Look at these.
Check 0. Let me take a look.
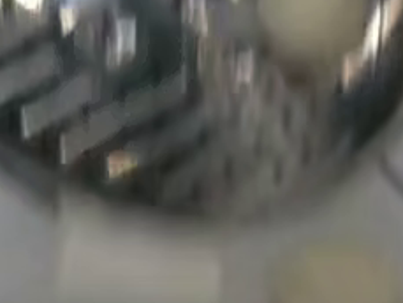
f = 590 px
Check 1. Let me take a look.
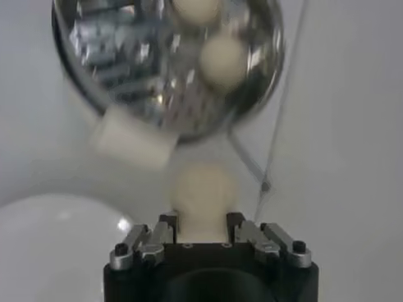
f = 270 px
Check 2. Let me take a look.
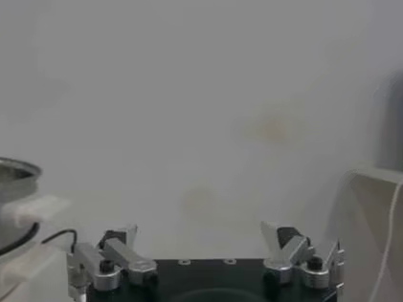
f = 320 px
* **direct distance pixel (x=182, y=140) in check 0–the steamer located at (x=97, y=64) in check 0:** 6.5 centimeters
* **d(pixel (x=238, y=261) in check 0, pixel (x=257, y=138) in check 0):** 15.3 centimeters
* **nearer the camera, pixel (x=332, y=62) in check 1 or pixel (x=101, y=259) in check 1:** pixel (x=101, y=259) in check 1
